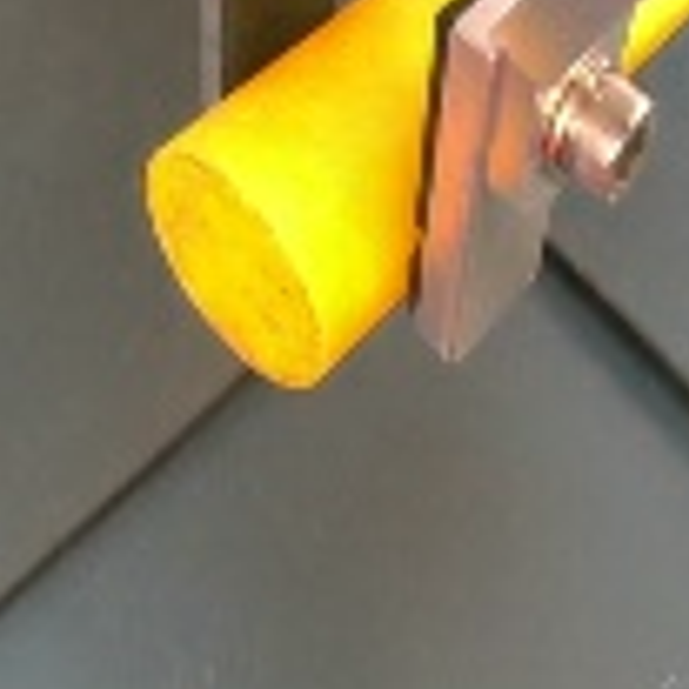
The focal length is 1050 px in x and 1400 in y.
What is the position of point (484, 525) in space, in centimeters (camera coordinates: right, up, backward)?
(3.8, -3.7, -29.0)

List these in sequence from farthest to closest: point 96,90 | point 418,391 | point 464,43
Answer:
point 418,391 > point 96,90 > point 464,43

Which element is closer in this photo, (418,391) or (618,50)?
(618,50)

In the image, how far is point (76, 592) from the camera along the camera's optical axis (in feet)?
0.88

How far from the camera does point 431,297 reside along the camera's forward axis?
0.14m

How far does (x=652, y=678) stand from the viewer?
0.27m

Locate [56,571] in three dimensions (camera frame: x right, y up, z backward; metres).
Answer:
(-0.076, -0.045, -0.270)

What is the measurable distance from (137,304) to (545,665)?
0.419 ft

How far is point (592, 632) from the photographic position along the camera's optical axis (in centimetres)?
27.8

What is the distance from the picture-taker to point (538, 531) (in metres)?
0.29

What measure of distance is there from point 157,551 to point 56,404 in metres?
0.04

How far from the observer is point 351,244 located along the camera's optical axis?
136 mm

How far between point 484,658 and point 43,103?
154 mm

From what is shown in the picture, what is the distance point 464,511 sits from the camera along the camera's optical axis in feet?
0.95

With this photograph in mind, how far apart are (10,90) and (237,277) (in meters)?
0.13

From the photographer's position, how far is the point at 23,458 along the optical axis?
0.26 meters

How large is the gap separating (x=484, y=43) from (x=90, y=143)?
0.17 m

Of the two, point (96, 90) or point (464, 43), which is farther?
point (96, 90)

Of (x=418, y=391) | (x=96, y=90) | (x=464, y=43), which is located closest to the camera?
(x=464, y=43)

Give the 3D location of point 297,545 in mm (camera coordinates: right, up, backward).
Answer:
(-13, -41, -281)

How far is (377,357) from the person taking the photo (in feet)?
1.02

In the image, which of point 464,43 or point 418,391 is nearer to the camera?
point 464,43

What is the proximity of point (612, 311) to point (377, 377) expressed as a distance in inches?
3.02
